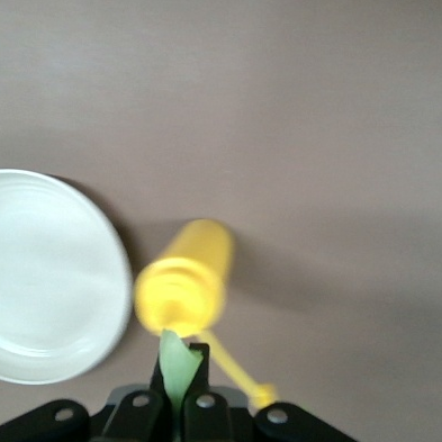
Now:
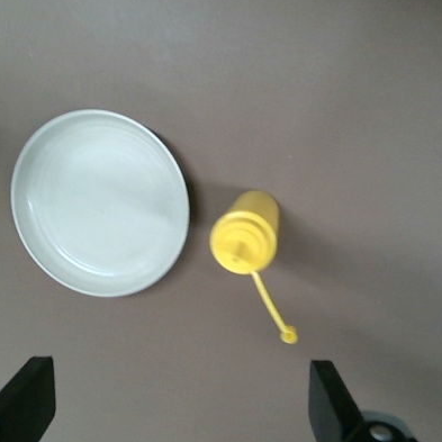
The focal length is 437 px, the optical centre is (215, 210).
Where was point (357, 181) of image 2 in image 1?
[310, 182]
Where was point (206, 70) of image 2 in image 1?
[108, 94]
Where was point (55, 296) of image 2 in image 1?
[1, 392]
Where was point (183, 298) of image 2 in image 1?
[148, 361]
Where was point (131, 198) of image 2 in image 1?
[58, 261]
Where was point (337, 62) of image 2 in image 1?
[254, 52]
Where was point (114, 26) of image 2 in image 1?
out of view
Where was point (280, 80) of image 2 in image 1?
[194, 87]
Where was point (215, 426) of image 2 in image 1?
out of view
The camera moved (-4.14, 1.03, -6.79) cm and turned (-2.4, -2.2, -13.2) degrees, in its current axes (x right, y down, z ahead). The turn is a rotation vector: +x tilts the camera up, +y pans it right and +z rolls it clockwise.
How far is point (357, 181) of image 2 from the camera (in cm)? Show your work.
Match in image 1: (310, 182)
Lens distortion: small
Without the rotation = (310, 182) rotated by (2.4, 2.2, 13.2) degrees = (334, 188)
Shift in x = 334 - 357 = -23 px
Pixels from centre = 334 - 215 = 119 px
Depth = (focal length * move right - pixels from centre * move ahead) / shift = (437 * (-4.14) - 119 * (-6.79)) / (-23) = (-1809.18 - (-808.01)) / (-23) = -1001.17 / (-23) = 43.5 cm
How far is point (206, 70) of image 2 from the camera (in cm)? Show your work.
Match in image 1: (108, 94)
Lens distortion: small
Without the rotation = (108, 94) rotated by (2.4, 2.2, 13.2) degrees = (156, 56)
Shift in x = 156 - 206 = -50 px
Pixels from centre = 156 - 215 = -59 px
Depth = (focal length * move right - pixels from centre * move ahead) / shift = (437 * (-4.14) - (-59) * (-6.79)) / (-50) = (-1809.18 - 400.61) / (-50) = -2209.79 / (-50) = 44.2 cm
